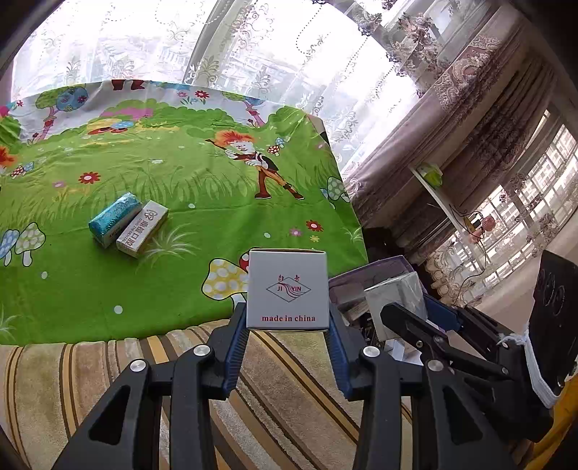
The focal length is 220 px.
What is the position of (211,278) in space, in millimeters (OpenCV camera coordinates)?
(-86, 33, 249)

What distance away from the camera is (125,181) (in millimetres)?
264

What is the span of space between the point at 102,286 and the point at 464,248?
6.569 feet

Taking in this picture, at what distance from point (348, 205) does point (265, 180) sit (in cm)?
18.7

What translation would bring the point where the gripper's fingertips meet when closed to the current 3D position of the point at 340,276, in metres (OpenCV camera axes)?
(0.089, 0.007, 0.214)

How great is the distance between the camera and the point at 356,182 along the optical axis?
1.117 metres

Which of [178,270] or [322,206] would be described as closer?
[178,270]

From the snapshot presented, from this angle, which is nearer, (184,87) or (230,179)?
(230,179)

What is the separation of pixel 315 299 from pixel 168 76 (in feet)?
2.391

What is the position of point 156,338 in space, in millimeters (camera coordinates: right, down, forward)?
(-109, 75, 156)

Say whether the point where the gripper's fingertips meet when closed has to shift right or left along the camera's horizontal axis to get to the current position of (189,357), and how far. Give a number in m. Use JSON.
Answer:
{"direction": "left", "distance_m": 0.036}

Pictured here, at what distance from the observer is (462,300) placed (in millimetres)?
1348

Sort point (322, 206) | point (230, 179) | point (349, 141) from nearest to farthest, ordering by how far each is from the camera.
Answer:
point (230, 179), point (322, 206), point (349, 141)

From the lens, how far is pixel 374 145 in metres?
1.010

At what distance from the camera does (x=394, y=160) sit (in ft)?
3.059

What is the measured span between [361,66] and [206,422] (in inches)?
41.63

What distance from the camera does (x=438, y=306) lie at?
0.485ft

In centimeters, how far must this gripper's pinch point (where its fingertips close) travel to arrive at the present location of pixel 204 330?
9.2

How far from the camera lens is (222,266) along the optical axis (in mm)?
266

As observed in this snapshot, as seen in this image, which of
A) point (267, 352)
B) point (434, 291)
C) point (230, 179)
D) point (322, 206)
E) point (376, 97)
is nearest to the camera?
point (267, 352)

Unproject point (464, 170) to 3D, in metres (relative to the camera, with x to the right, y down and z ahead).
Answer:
(1.300, -0.573, 1.148)

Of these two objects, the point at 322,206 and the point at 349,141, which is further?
the point at 349,141

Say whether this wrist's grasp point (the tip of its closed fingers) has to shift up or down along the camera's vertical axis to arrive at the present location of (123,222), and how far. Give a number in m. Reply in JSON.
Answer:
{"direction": "up", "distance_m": 0.066}

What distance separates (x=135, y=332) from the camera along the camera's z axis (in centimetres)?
17.1

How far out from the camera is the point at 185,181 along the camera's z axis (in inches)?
12.57

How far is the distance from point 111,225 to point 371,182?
1124 mm

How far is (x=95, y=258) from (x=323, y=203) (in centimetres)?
40.5
